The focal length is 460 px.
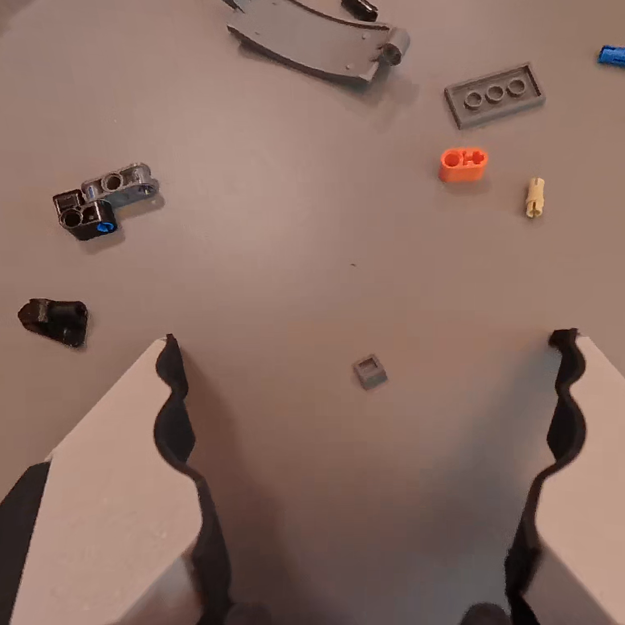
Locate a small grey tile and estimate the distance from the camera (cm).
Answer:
(368, 371), 14.2 cm

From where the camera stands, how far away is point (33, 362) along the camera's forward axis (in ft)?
0.525

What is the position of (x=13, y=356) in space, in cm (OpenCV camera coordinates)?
(-9.4, 1.6, 16.1)

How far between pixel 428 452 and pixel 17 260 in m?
0.150

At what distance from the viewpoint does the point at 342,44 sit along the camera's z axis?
17.7 centimetres

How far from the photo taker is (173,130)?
18.0 centimetres

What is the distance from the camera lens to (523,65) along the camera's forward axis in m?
0.166

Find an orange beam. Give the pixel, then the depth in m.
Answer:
[462,164], 0.153 m

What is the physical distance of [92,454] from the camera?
87mm

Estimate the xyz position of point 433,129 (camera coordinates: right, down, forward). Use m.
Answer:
(0.044, -0.063, 0.167)

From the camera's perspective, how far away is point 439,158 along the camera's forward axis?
6.41 inches

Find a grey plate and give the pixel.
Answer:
[495, 94]

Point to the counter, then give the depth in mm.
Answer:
(274, 237), 162 mm

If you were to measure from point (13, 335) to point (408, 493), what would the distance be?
0.137 metres

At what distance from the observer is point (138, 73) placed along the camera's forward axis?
18.9cm

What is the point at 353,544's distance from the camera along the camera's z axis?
0.128 metres

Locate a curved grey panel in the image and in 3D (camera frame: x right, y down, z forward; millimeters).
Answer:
(316, 39), at (4, -96, 180)

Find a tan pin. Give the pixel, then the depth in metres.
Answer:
[534, 197], 0.148 metres
